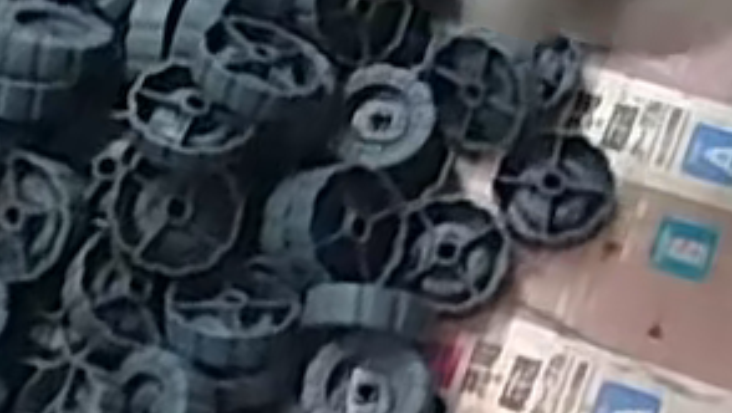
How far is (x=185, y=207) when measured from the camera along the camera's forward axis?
0.470 metres

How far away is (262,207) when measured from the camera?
47.8 centimetres

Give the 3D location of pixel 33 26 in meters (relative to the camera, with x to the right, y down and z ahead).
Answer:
(-0.104, -0.057, 0.483)

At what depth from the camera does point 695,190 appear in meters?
0.492

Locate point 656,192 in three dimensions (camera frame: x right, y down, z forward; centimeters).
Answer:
(9.6, -0.4, 49.3)

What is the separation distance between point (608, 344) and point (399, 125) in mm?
99

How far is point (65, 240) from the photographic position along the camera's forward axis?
46.8 centimetres

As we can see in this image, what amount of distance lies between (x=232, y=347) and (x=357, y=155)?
81 millimetres

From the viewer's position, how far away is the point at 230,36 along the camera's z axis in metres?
0.478

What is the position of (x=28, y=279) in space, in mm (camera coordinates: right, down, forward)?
(-101, 22, 468)

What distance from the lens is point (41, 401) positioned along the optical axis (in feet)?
1.532

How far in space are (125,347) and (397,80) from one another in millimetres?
122

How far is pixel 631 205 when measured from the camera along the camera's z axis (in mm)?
495

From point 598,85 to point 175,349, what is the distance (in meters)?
0.168

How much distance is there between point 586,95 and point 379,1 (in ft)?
0.254

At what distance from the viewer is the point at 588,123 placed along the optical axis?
509 millimetres

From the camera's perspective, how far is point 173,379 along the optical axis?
1.480 ft

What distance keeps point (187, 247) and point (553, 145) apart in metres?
0.122
